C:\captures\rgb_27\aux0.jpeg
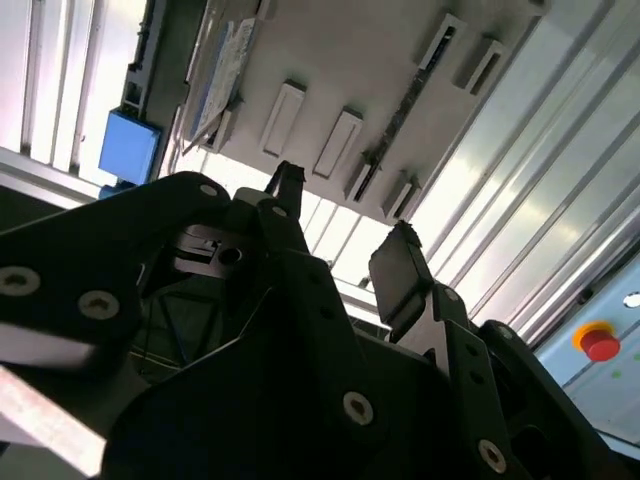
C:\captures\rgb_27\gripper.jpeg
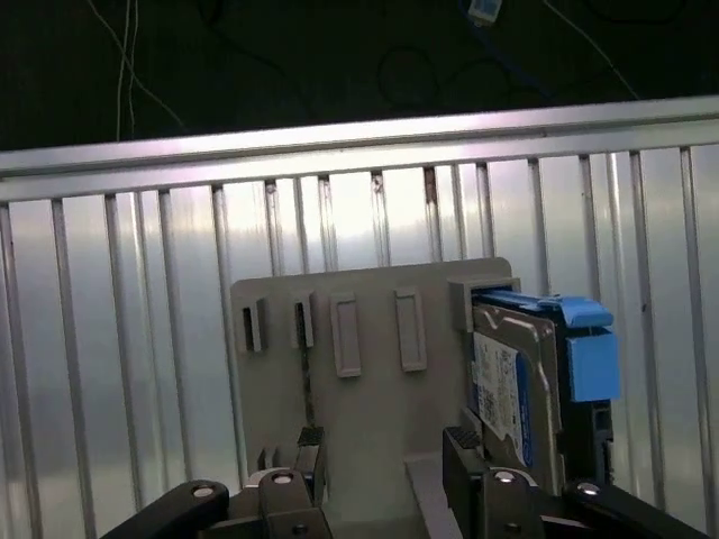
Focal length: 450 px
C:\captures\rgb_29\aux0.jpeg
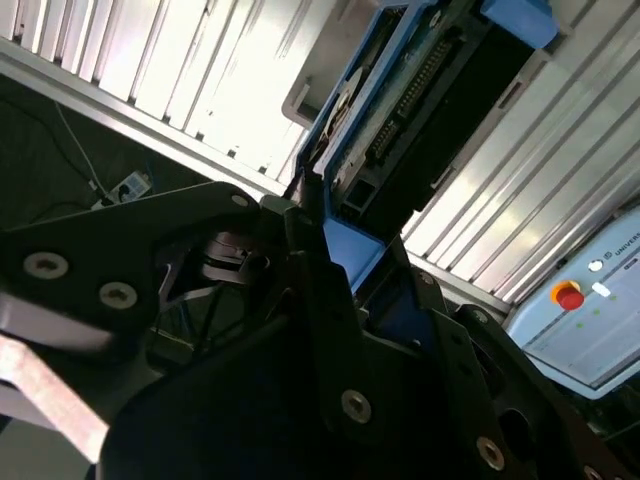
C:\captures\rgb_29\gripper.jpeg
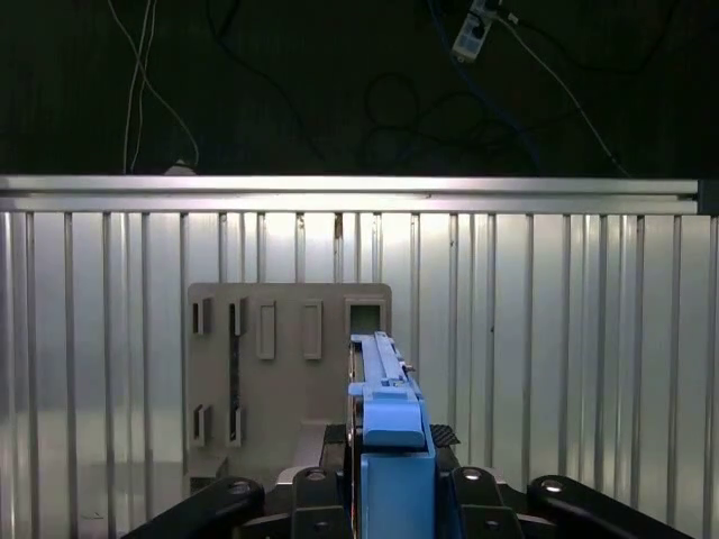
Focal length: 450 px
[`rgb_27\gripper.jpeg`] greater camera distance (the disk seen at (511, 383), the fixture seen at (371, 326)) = fixture
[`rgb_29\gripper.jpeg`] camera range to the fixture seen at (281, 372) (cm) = 45.5
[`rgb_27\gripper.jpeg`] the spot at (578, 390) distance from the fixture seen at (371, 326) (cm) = 16.9
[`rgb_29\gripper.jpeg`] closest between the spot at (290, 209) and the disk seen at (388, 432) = disk seen at (388, 432)
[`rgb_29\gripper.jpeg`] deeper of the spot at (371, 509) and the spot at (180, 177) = spot at (180, 177)
